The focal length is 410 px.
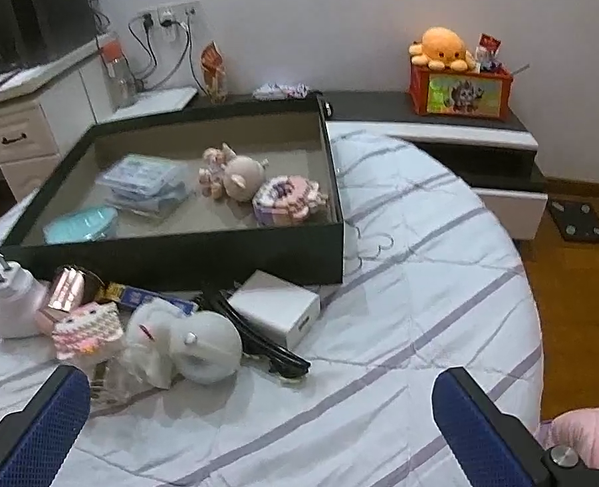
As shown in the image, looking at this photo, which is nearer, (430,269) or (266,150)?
(430,269)

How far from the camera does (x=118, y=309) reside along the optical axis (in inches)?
11.34

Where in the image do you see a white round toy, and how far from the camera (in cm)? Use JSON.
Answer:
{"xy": [193, 342], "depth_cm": 21.4}

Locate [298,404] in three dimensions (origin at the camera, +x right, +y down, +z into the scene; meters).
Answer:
(0.000, 0.093, 0.225)

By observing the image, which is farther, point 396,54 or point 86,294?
point 396,54

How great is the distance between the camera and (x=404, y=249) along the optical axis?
1.049ft

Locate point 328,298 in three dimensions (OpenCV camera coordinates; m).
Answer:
(0.021, 0.039, 0.289)

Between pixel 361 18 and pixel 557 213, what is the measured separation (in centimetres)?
106.3

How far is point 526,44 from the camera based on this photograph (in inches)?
48.05

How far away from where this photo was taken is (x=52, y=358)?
25.2 centimetres

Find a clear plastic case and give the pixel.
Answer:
[143,185]

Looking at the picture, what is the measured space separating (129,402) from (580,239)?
1.63 metres

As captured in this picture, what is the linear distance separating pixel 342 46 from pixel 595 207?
1283 millimetres

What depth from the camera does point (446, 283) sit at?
0.29m

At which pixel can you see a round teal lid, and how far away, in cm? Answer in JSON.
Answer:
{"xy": [80, 224], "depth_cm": 32.2}

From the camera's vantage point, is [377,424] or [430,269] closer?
[377,424]

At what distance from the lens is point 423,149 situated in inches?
46.33

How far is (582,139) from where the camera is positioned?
1405 millimetres

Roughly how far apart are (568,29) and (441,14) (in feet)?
1.72

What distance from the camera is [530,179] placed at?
114.1cm

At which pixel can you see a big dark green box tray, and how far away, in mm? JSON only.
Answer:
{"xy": [200, 259], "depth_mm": 282}

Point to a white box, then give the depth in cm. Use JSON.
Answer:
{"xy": [276, 309], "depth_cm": 25.9}
